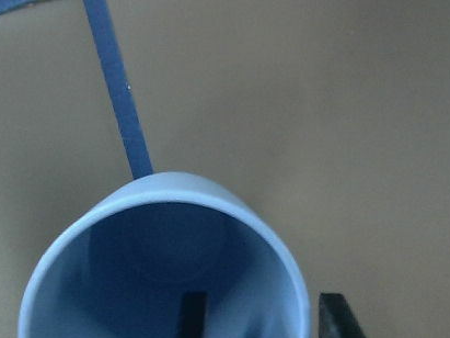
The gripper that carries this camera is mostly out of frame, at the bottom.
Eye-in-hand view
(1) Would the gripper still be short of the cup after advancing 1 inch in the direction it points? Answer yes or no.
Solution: yes
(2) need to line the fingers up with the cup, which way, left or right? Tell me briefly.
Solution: From what I can see, left.
